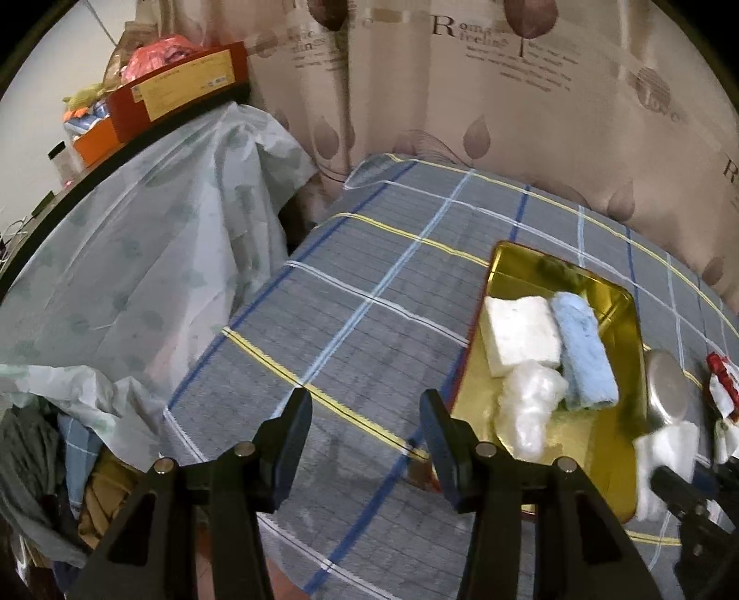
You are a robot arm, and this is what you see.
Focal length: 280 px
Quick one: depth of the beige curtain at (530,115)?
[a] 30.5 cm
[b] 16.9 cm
[a] 30.5 cm
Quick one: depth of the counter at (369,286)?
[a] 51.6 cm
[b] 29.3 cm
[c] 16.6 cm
[b] 29.3 cm
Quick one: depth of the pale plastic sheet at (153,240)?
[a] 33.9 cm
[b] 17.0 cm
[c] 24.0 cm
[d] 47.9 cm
[d] 47.9 cm
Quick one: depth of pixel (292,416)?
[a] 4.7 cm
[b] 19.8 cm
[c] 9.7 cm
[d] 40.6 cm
[c] 9.7 cm
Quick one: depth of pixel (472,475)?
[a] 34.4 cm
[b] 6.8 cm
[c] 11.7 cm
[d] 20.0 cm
[b] 6.8 cm
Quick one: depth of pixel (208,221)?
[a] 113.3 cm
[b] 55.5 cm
[b] 55.5 cm
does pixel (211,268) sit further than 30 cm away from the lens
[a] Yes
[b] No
[a] Yes
